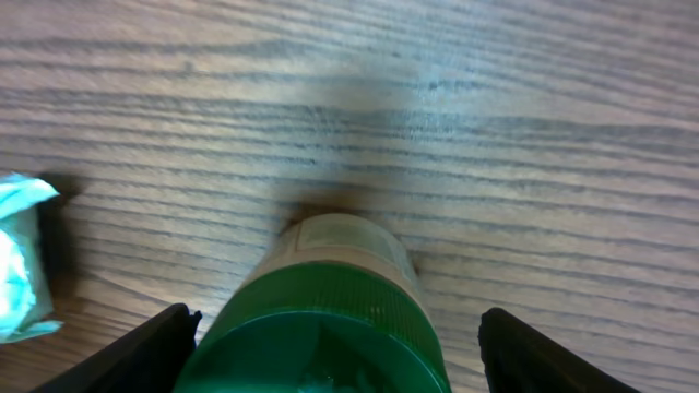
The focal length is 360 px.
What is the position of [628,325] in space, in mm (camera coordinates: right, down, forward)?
(128, 59, 158)

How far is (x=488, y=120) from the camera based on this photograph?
0.479 feet

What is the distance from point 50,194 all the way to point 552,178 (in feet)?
0.667

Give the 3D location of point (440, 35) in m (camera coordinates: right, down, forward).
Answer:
(0.038, -0.064, 0.141)

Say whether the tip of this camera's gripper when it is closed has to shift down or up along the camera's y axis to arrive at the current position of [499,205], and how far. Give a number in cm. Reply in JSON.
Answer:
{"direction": "up", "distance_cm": 3.0}

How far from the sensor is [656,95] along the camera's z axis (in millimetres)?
141

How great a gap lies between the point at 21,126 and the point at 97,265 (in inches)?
2.77

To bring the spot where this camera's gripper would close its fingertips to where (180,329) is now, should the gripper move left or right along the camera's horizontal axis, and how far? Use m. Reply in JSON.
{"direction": "left", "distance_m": 0.040}

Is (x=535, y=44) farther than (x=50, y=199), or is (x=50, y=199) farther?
(x=50, y=199)

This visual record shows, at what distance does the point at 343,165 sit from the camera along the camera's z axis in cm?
15.2

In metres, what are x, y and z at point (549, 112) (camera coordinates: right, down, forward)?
(0.084, -0.034, 0.144)

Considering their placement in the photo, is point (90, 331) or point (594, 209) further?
point (90, 331)

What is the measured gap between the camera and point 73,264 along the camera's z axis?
0.167 metres

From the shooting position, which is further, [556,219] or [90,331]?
[90,331]

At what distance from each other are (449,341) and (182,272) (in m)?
0.128

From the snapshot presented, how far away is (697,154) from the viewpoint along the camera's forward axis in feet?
0.473

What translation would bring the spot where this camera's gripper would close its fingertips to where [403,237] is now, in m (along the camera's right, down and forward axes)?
(0.025, -0.016, 0.062)

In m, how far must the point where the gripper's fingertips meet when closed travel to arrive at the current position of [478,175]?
0.090

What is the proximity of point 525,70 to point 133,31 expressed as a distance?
0.533ft

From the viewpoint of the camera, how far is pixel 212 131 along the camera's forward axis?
0.152 metres

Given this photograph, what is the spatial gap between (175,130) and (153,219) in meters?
0.042

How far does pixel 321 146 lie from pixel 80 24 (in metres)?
0.114

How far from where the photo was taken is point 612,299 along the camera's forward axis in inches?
6.17

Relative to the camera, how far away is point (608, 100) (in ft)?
0.467

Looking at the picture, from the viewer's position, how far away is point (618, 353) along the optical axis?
0.528 ft
